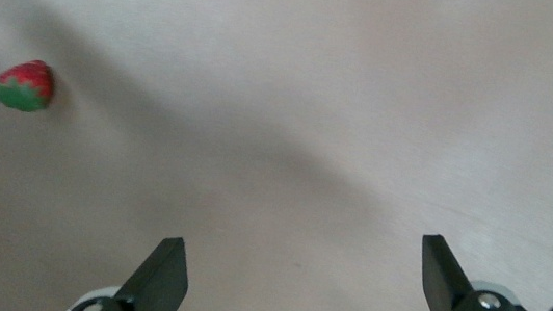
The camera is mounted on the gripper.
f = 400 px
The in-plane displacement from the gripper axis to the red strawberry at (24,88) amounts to 19.4 cm left and 5.2 cm up.
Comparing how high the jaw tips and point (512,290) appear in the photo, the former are higher.
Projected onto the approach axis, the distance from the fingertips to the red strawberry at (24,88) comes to 11.3 cm.
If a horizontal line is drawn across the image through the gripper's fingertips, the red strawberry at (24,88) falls above it.
